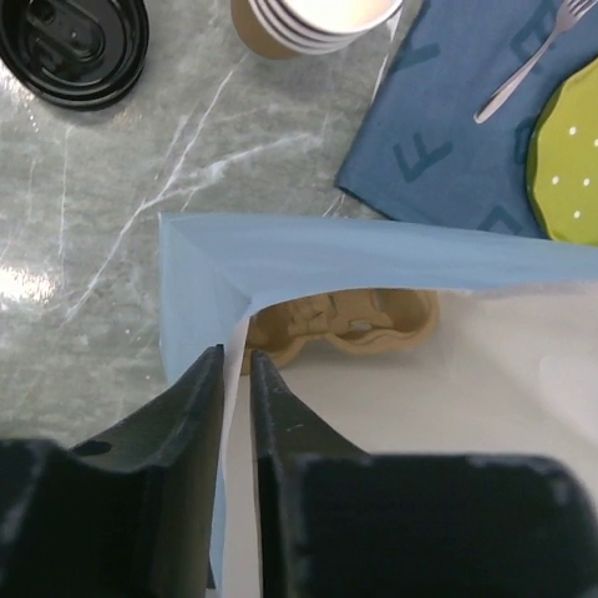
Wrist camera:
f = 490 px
[INFO] range to the black lid from gripper tips (inches): 10.0
